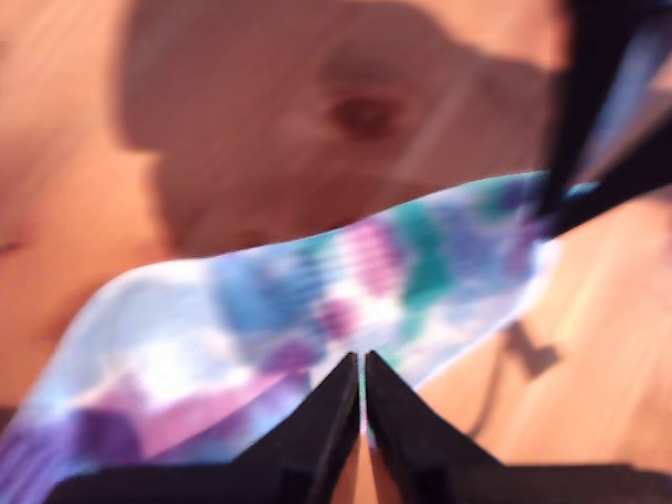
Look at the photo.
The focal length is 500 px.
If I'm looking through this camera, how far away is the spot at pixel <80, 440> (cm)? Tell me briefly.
About 15.6 cm from the camera.
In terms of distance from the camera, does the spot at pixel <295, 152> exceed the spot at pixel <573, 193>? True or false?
True.
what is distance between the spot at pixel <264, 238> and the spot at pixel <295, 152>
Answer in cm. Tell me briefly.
Somewhere around 3.5 cm.
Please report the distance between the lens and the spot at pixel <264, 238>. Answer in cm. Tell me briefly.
18.3 cm or so.
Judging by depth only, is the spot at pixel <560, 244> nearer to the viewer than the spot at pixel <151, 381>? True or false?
False.
